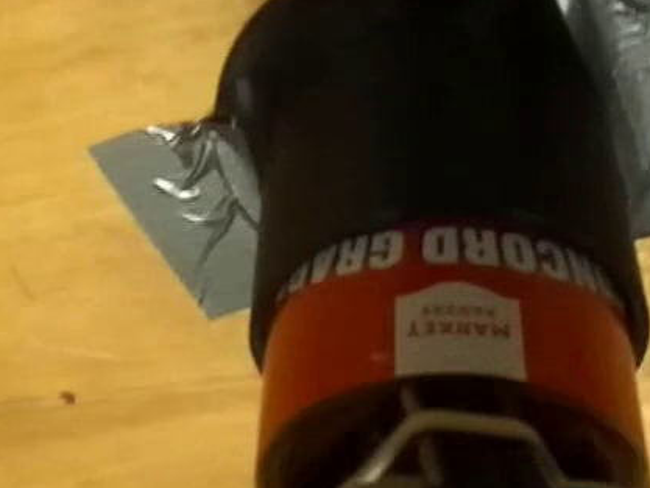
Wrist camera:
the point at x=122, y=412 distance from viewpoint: 376 millimeters
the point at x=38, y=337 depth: 348 millimeters
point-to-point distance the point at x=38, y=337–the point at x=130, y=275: 45 millimeters
